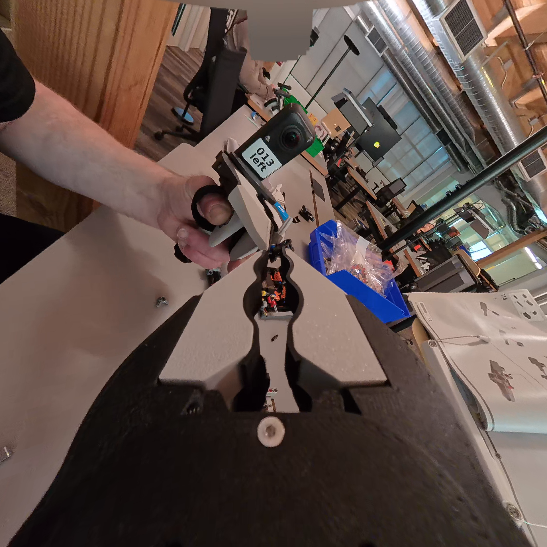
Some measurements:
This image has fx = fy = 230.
If I'm looking through this camera, how far away is the spot at pixel 143,283? Answer: Approximately 310 millimetres
If I'm looking through this camera, how far away is the spot at pixel 55,130? Answer: Approximately 263 millimetres
If I'm looking through this camera, how far away is the spot at pixel 472,526? Answer: Approximately 38 millimetres
